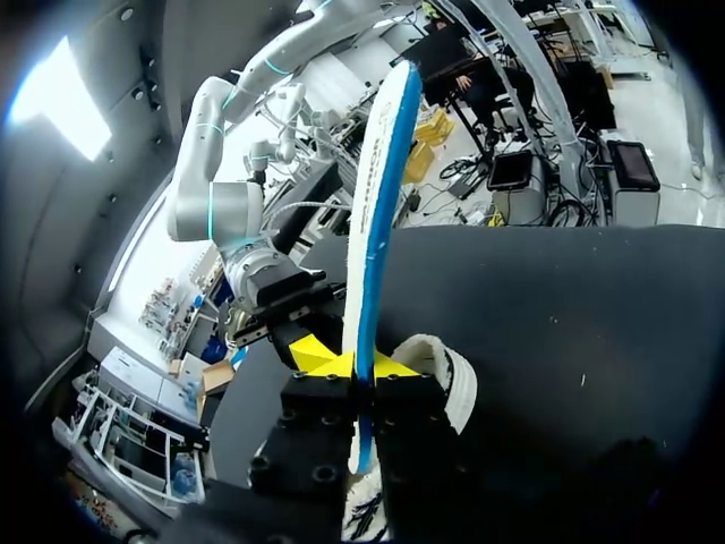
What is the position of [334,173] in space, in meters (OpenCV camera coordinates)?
(-0.175, -0.539, 1.318)

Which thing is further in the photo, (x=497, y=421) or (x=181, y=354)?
(x=181, y=354)

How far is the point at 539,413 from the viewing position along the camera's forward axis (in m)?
0.113

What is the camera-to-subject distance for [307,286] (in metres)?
0.242

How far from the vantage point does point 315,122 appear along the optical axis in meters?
1.454

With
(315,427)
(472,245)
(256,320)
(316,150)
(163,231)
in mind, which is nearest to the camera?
(315,427)

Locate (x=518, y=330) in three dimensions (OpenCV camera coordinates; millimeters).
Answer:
(129, 54, 166)

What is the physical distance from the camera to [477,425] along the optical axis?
0.142 m

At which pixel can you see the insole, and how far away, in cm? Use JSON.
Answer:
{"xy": [380, 193], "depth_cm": 7.5}

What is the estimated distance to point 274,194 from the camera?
378.2cm

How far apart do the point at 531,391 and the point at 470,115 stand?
2982 mm

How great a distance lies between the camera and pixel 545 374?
0.418ft

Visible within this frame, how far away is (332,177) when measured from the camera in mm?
1312

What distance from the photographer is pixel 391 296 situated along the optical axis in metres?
0.307

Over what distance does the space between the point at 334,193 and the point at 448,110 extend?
8.460 ft

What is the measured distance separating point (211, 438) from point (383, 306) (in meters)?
0.639

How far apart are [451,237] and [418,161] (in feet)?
6.749

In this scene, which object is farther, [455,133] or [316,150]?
[455,133]
